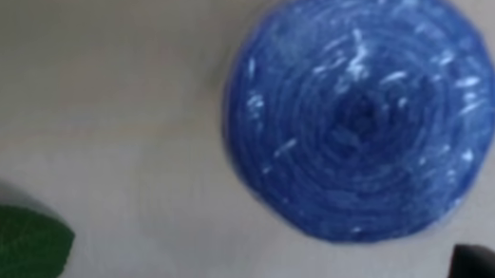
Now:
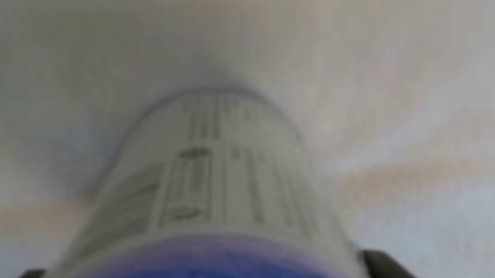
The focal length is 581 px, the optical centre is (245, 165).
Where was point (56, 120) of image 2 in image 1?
[197, 21]
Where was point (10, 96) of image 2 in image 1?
[165, 0]
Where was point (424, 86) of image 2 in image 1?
[490, 5]
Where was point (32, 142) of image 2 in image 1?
[177, 39]
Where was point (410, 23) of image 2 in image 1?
out of view
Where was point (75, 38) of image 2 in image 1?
out of view
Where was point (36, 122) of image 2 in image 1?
[182, 22]
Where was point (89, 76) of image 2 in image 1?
out of view
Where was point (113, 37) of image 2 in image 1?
out of view
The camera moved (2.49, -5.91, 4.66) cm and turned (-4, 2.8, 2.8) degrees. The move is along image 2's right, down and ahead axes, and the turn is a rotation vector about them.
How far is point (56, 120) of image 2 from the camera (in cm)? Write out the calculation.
In image 1: (197, 21)
Lens distortion: small
With the camera's turn undone = (197, 21) rotated by (4, -2.8, -2.8) degrees = (159, -21)
Shift in y = -21 − 120 = -141 px
Pixels from centre = -21 − 165 = -186 px
Depth = (focal length × move down − pixels from centre × move ahead) / shift = (581 × (-5.91) − (-186) × 4.66) / (-141) = (-3433.71 − (-866.76)) / (-141) = -2566.95 / (-141) = 18.2 cm
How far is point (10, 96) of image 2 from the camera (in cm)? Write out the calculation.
In image 1: (165, 0)
Lens distortion: small
With the camera's turn undone = (165, 0) rotated by (4, -2.8, -2.8) degrees = (124, -41)
Shift in y = -41 − 96 = -137 px
Pixels from centre = -41 − 165 = -206 px
Depth = (focal length × move down − pixels from centre × move ahead) / shift = (581 × (-5.91) − (-206) × 4.66) / (-137) = (-3433.71 − (-959.96)) / (-137) = -2473.75 / (-137) = 18.1 cm
